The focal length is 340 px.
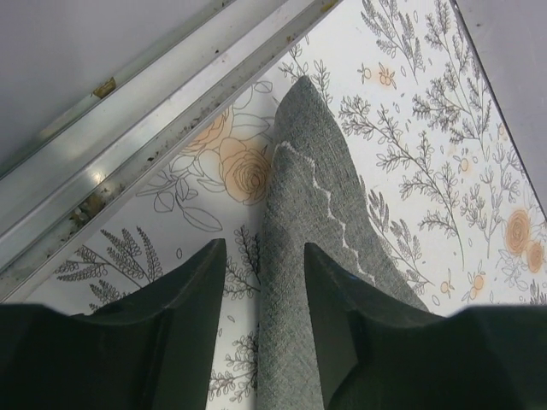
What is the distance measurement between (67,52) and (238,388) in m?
0.18

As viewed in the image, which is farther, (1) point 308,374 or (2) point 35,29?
(1) point 308,374

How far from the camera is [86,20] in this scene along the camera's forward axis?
0.15 meters

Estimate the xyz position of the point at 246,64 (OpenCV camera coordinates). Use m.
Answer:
(-0.010, -0.073, 0.170)

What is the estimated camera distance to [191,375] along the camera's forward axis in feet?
0.28

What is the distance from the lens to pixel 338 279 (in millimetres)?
97

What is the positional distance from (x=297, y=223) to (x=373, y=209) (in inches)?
2.58

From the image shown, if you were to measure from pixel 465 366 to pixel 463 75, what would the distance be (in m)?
0.26

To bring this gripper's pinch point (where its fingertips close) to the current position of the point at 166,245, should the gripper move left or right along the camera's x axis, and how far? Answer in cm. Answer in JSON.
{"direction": "left", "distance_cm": 4.2}

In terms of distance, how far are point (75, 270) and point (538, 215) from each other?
36.0 centimetres

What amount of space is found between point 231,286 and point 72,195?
0.267ft

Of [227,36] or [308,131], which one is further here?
[227,36]

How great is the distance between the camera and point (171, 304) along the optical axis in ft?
0.26

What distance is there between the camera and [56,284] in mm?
127

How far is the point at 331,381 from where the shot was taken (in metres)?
0.08

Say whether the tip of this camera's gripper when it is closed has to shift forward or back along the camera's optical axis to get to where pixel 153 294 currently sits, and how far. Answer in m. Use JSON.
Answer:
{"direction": "back", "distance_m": 0.064}

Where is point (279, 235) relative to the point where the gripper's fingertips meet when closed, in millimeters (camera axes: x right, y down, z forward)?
(8, -5, 8)

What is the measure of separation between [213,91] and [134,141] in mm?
45

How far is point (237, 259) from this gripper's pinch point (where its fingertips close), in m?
0.02

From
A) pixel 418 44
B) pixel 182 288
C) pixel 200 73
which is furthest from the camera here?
pixel 418 44

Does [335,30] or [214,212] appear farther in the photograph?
[335,30]

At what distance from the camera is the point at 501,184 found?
0.27 m

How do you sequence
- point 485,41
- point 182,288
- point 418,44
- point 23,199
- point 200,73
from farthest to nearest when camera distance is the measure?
point 485,41
point 418,44
point 200,73
point 23,199
point 182,288

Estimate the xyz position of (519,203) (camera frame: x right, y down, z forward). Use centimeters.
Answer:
(21.3, -0.4, 27.9)

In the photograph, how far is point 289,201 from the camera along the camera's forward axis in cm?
15.4

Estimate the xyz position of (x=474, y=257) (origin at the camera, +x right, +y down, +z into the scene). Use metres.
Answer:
(0.159, 0.038, 0.254)

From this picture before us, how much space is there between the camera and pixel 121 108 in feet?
0.50
